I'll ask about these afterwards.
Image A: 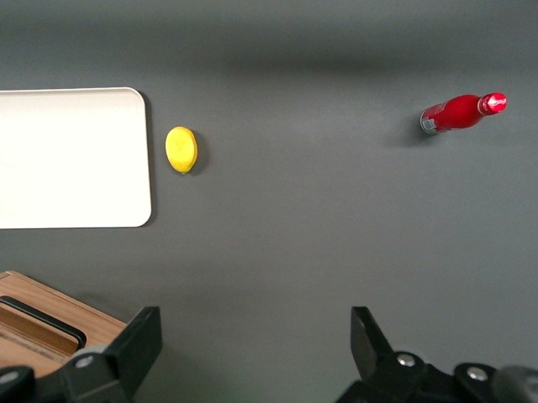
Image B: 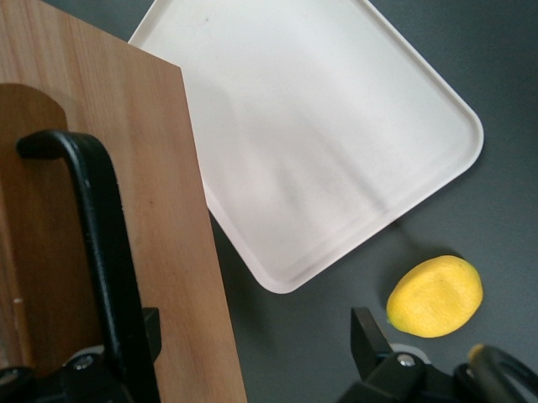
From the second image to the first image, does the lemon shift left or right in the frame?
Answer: left
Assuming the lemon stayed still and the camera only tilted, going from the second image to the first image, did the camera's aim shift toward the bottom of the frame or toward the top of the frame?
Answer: toward the bottom of the frame
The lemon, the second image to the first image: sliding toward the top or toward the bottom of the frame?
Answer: toward the top
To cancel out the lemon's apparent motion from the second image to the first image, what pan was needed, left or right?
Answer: left
